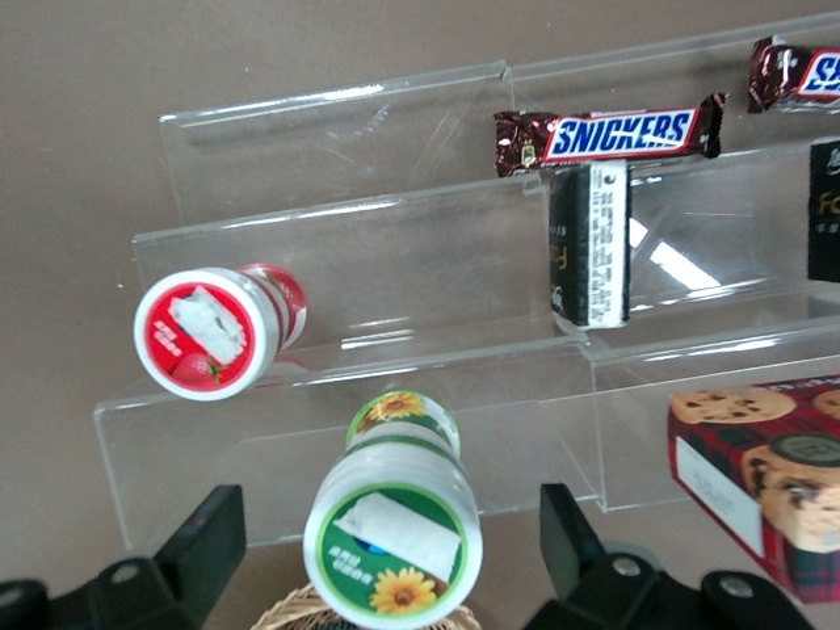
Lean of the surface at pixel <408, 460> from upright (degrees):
6 degrees
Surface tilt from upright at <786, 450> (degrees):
2 degrees
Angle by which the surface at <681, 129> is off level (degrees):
4 degrees
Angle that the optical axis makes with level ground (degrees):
82 degrees
